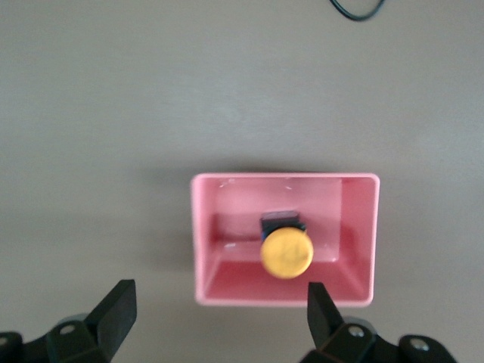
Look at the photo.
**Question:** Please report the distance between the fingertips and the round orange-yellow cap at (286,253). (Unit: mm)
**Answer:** ~75 mm.

